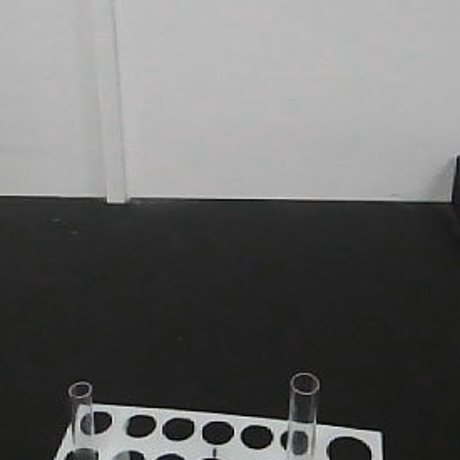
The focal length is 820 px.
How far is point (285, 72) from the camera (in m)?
1.00
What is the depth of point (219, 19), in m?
0.97
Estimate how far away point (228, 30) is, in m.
0.98
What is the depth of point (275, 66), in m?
1.00
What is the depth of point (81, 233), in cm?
100.7
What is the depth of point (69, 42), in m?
0.99
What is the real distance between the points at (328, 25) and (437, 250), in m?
0.29
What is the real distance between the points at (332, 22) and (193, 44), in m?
0.17
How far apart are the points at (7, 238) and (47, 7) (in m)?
0.28
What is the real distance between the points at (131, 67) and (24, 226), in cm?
23.7
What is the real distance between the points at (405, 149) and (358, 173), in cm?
6.6
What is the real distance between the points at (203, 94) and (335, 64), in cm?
16.6
